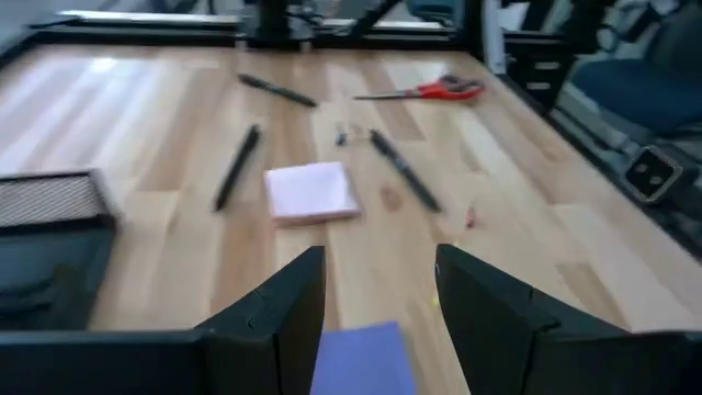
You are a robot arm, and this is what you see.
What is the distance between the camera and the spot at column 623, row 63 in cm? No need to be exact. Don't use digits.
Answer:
one hundred sixty-eight centimetres
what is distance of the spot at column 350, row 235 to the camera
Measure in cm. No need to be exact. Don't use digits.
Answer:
thirty centimetres
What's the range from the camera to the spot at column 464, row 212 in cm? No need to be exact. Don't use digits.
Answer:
thirty-four centimetres
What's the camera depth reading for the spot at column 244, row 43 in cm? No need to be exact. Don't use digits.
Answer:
sixty centimetres
